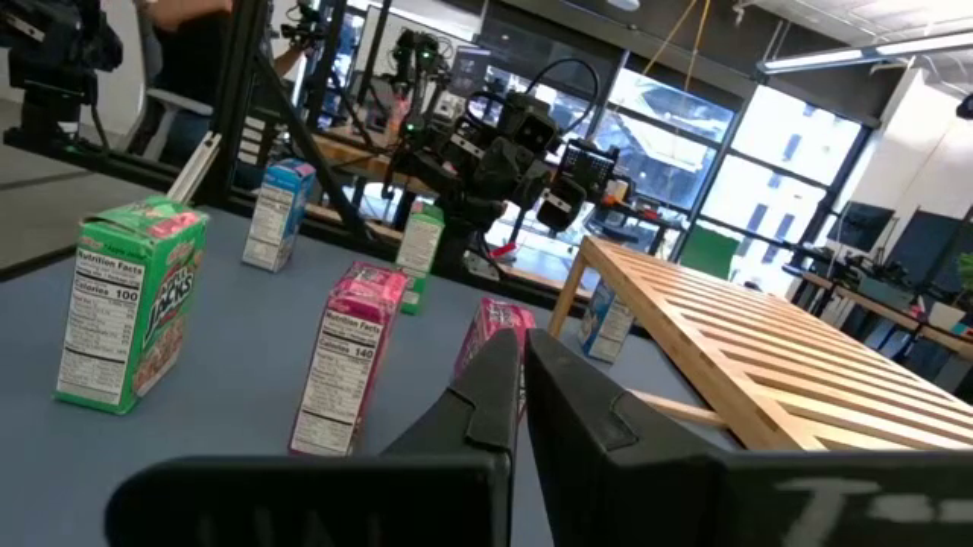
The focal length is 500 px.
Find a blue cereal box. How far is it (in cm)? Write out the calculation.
Position in the image: (289, 177)
Edge pixels: (262, 266), (294, 160)
Size in the image = √((294 − 262)² + (266 − 160)²) = 111 px
Real size ≈ 12.7 cm
Depth = focal length × real size / size in the image = 500 × 12.7 / 111 = 57.2 cm
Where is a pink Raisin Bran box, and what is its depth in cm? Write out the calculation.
Position in the image: (359, 313)
Edge pixels: (314, 351), (377, 371)
Size in the image = √((377 − 314)² + (371 − 351)²) = 66 px
Real size ≈ 4.0 cm
Depth = focal length × real size / size in the image = 500 × 4.0 / 66 = 30.3 cm
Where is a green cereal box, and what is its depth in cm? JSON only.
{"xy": [143, 240], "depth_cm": 27.2}
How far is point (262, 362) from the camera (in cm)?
41.0
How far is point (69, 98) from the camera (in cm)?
68.8
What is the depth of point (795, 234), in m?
4.581
